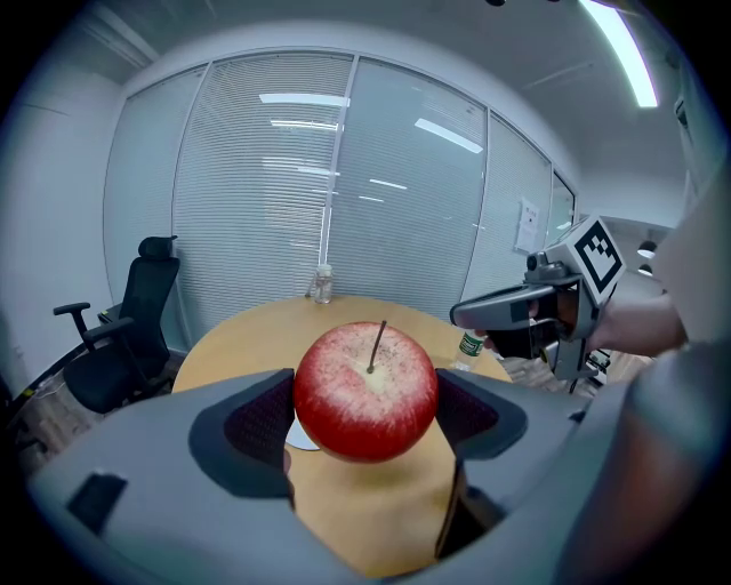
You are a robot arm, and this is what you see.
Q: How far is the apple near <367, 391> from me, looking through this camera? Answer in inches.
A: Around 2.2 inches
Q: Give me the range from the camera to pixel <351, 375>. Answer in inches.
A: Around 2.4 inches
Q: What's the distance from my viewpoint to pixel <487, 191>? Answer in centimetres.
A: Around 102.6 centimetres
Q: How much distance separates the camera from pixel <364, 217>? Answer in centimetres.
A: Around 95.2 centimetres
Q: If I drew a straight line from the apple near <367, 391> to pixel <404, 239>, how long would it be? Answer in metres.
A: Around 1.069 metres
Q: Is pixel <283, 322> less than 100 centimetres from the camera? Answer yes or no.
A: Yes
